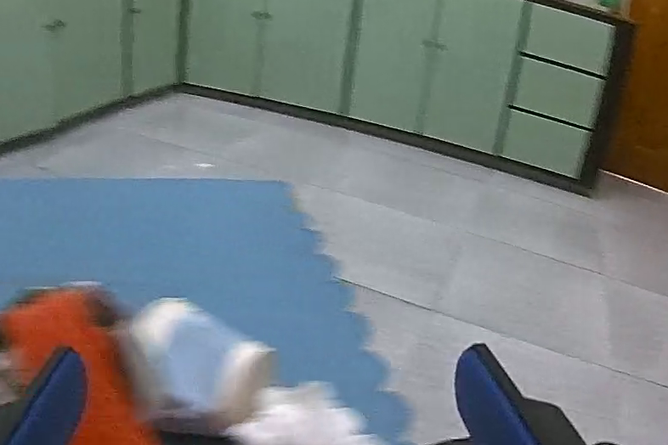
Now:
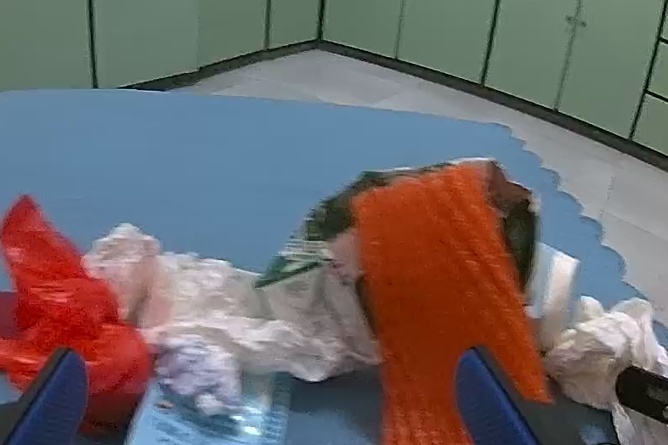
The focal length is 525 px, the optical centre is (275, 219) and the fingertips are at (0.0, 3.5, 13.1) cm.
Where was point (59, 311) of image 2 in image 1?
out of view
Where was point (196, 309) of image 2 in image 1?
out of view
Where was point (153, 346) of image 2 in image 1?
out of view
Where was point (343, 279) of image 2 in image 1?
[8, 380]
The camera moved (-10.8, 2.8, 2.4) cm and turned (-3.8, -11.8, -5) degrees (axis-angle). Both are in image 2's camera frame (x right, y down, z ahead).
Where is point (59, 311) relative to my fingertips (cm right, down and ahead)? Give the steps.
Match in image 1: out of view, so can't triangulate
Estimated depth ≈ 16.7 cm
Right of the camera ≈ -7.4 cm
Down from the camera ≈ 3.2 cm
Offset = (right, down, depth) - fingertips = (-7.4, 3.2, 16.7) - (0.0, 3.5, 13.1) = (-7.4, -0.3, 3.6) cm
If I closed now, would that point be between the fingertips? no
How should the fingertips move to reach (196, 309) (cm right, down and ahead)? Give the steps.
Match in image 1: out of view, so can't triangulate
Estimated depth ≈ 20.1 cm
Right of the camera = (x - centre x) × depth / focal length = (196 - 275) × 20.1 / 525 = -3.0 cm
Down from the camera = (y - centre y) × depth / focal length = (309 - 219) × 20.1 / 525 = 3.4 cm
Offset = (right, down, depth) - fingertips = (-3.0, 3.4, 20.1) - (0.0, 3.5, 13.1) = (-3.0, -0.1, 7.0) cm
If I closed now, would that point be between the fingertips? no
